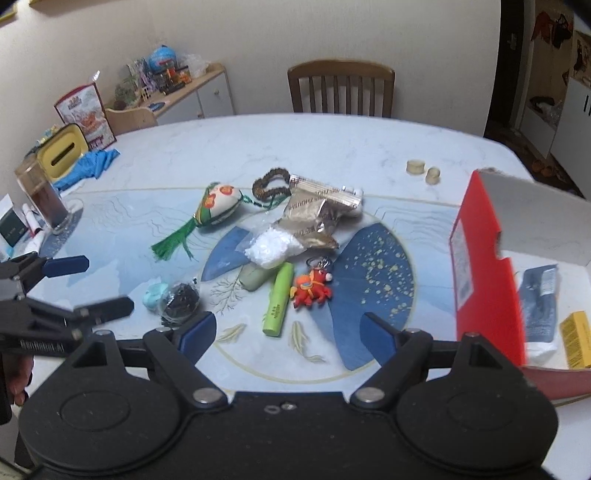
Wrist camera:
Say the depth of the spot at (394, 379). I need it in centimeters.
It's roughly 6.3 centimeters from the lens.
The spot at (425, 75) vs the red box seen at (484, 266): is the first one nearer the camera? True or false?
false
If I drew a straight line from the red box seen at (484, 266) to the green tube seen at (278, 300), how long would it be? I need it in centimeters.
Somewhere around 19.8 centimeters.
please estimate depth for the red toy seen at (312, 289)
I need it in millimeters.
The camera is 275 millimeters from the red toy seen at (312, 289).
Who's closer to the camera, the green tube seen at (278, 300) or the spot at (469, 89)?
Going with the green tube seen at (278, 300).
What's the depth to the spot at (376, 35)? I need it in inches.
It's 33.5 inches away.
